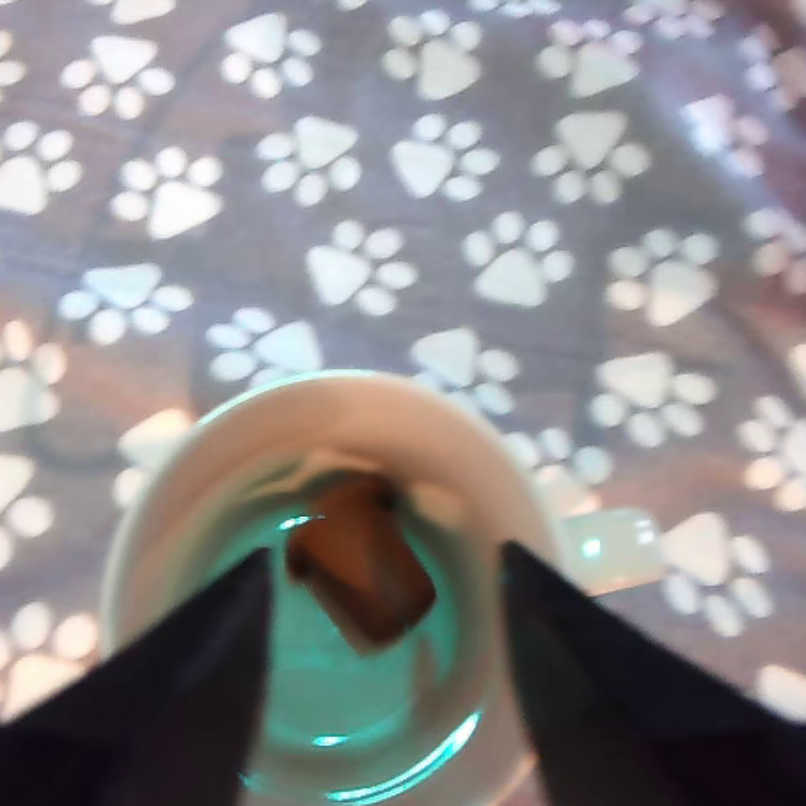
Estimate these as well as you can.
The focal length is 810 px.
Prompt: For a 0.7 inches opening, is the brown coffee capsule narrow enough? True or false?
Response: False

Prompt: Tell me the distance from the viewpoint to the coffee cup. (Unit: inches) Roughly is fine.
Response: 6 inches

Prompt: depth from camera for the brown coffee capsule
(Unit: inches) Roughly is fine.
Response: 8 inches

